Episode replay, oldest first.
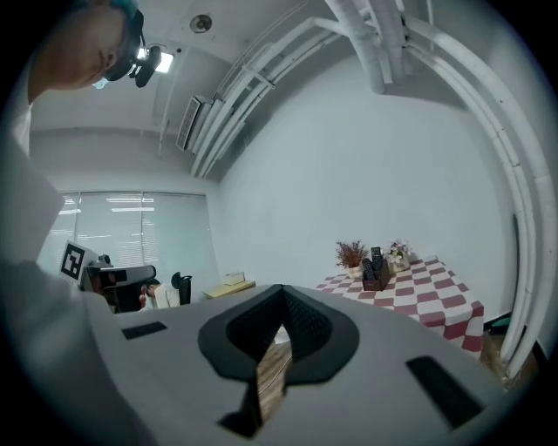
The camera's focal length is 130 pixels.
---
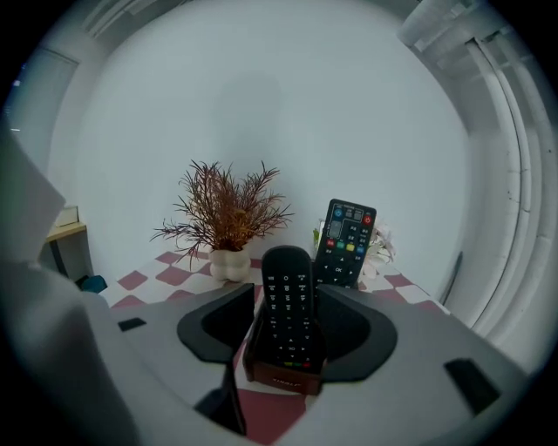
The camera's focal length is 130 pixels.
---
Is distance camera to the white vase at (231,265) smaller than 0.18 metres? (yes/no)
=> No.
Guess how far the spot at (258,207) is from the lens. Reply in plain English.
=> The spot at (258,207) sits about 0.27 metres away.
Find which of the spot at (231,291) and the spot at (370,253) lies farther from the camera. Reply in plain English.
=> The spot at (370,253) is the more distant one.
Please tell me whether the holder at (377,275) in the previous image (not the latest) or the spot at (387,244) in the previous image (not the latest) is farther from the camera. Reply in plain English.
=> Looks like the spot at (387,244) in the previous image (not the latest).
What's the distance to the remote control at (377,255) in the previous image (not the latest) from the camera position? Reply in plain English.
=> Looks like 0.58 metres.
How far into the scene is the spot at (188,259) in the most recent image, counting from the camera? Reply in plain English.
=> I'd say 0.35 metres.
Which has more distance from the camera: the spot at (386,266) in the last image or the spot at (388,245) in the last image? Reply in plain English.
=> That's the spot at (386,266) in the last image.
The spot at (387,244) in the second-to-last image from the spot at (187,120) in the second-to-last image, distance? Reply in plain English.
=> Just about 2.43 metres.
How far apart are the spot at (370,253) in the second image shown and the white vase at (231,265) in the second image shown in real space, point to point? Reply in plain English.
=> 0.28 metres or so.
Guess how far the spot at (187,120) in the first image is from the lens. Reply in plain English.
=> The depth is 1.22 metres.
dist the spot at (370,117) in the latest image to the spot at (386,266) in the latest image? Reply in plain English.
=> 0.51 metres
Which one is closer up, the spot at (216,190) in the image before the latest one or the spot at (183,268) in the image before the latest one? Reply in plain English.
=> That's the spot at (183,268) in the image before the latest one.
